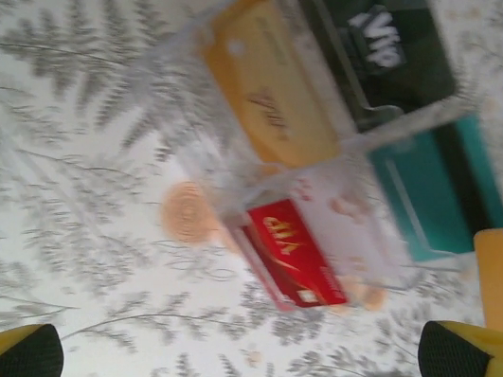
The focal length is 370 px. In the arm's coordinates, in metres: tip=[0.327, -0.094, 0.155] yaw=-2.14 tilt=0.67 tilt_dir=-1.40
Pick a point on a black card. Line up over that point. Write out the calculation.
Black card: at (381, 44)
Where the gripper would land: (116, 261)
Gap right in the image ≈ 0.113 m
Gap up in the image ≈ 0.114 m
Image right, in the arm's axes = (cos(yaw), sin(yaw)) = (cos(-2.14), sin(-2.14)) = (-0.539, -0.842)
Image up, in the arm's axes = (-sin(yaw), cos(yaw)) = (0.842, -0.539)
Move = gap right * image right + gap up * image up = 0.113 * (-0.539, -0.842) + 0.114 * (0.842, -0.539) = (0.035, -0.157) m
Goal = tip + move = (0.327, -0.094) + (0.035, -0.157) = (0.362, -0.251) m
Length of the move = sqrt(0.035^2 + (-0.157)^2) = 0.161 m
Lined up before the move (within 0.02 m)? 0.161 >= 0.02, so no
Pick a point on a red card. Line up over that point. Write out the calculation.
Red card: at (296, 257)
Where the gripper would land: (116, 261)
Gap right in the image ≈ 0.105 m
Gap up in the image ≈ -0.003 m
Image right, in the arm's axes = (cos(yaw), sin(yaw)) = (cos(-2.14), sin(-2.14)) = (-0.539, -0.842)
Image up, in the arm's axes = (-sin(yaw), cos(yaw)) = (0.842, -0.539)
Move = gap right * image right + gap up * image up = 0.105 * (-0.539, -0.842) + (-0.003) * (0.842, -0.539) = (-0.059, -0.087) m
Goal = tip + move = (0.327, -0.094) + (-0.059, -0.087) = (0.268, -0.181) m
Length of the move = sqrt((-0.059)^2 + (-0.087)^2) = 0.105 m
Lined up before the move (within 0.02 m)? 0.105 >= 0.02, so no
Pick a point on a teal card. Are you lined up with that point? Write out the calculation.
Teal card: at (438, 186)
Where the gripper would land: (116, 261)
Gap right in the image ≈ 0.159 m
Gap up in the image ≈ 0.041 m
Image right, in the arm's axes = (cos(yaw), sin(yaw)) = (cos(-2.14), sin(-2.14)) = (-0.539, -0.842)
Image up, in the arm's axes = (-sin(yaw), cos(yaw)) = (0.842, -0.539)
Move = gap right * image right + gap up * image up = 0.159 * (-0.539, -0.842) + 0.041 * (0.842, -0.539) = (-0.051, -0.156) m
Goal = tip + move = (0.327, -0.094) + (-0.051, -0.156) = (0.276, -0.250) m
Length of the move = sqrt((-0.051)^2 + (-0.156)^2) = 0.164 m
Lined up (within 0.02 m)? 0.164 >= 0.02, so no
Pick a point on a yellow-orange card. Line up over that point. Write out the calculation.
Yellow-orange card: at (272, 81)
Where the gripper would land: (116, 261)
Gap right in the image ≈ 0.068 m
Gap up in the image ≈ 0.097 m
Image right, in the arm's axes = (cos(yaw), sin(yaw)) = (cos(-2.14), sin(-2.14)) = (-0.539, -0.842)
Image up, in the arm's axes = (-sin(yaw), cos(yaw)) = (0.842, -0.539)
Move = gap right * image right + gap up * image up = 0.068 * (-0.539, -0.842) + 0.097 * (0.842, -0.539) = (0.045, -0.110) m
Goal = tip + move = (0.327, -0.094) + (0.045, -0.110) = (0.372, -0.204) m
Length of the move = sqrt(0.045^2 + (-0.110)^2) = 0.119 m
Lined up before the move (within 0.02 m)? 0.119 >= 0.02, so no
